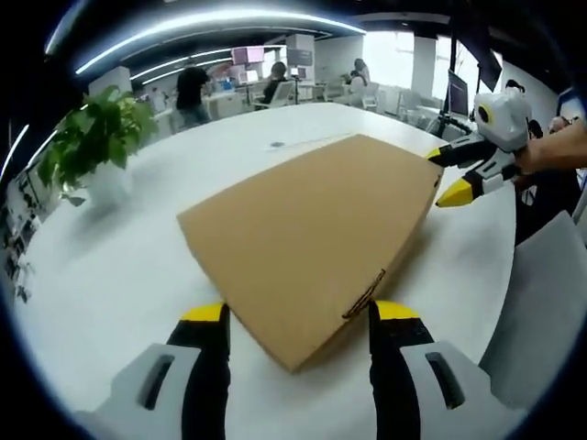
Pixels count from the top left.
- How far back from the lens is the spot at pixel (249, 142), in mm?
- 530 millimeters
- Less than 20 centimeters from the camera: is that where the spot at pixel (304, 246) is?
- yep
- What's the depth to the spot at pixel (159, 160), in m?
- 0.507 meters
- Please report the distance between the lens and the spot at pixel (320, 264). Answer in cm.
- 10.6 centimeters
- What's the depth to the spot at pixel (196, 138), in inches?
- 24.8 inches
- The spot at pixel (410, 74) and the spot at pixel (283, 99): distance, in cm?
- 357.9 centimeters
